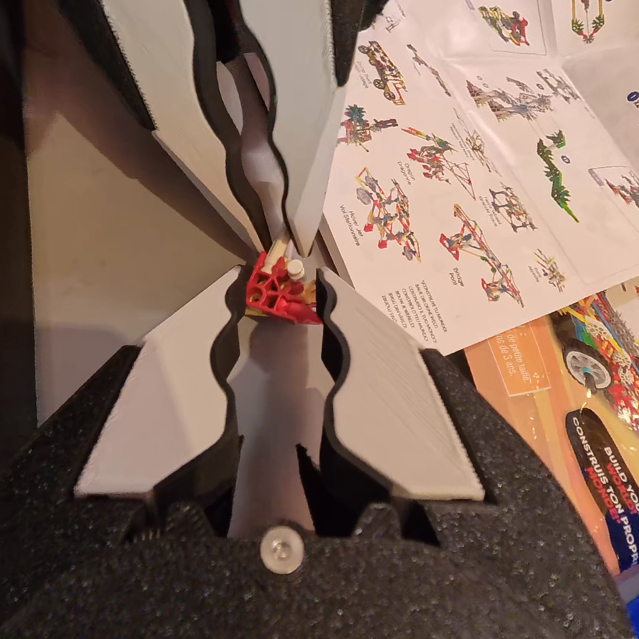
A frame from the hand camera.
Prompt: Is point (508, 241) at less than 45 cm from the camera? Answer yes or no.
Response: yes

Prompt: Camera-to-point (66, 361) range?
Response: 12.5 cm

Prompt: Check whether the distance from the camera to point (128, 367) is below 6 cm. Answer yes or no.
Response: no

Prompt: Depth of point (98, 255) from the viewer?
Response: 14.0 cm

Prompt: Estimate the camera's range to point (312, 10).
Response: 9.8 cm

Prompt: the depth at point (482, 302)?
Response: 19.1 cm

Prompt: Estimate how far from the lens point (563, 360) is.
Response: 21.2 cm

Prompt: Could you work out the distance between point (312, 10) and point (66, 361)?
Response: 13.5 cm

